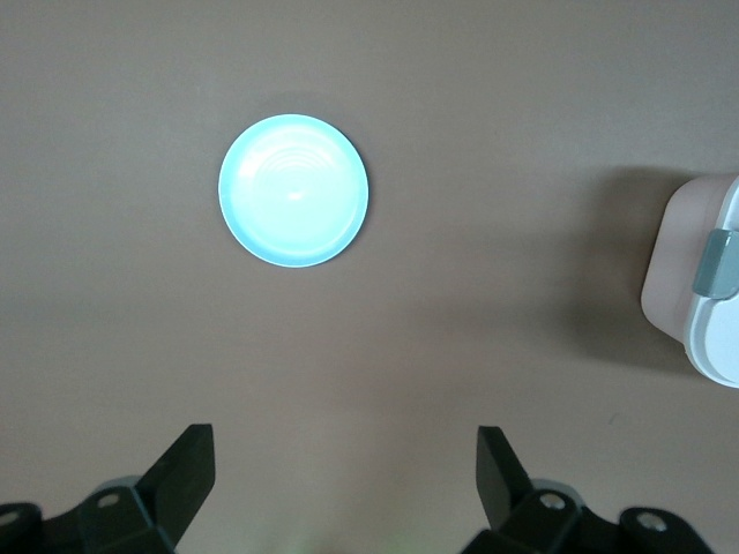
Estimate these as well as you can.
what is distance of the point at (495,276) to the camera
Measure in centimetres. It's roughly 58.1 cm from the lens.
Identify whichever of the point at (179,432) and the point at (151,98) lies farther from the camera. The farther one is the point at (179,432).
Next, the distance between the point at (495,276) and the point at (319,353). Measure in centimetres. It's about 25.7 cm.
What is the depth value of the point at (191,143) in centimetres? I'd estimate 55.7 cm.
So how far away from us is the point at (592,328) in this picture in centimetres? About 59.2 cm from the camera.
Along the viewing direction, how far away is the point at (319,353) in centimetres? Maybe 61.0 cm.
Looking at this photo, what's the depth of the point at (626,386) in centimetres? That's 60.7 cm.
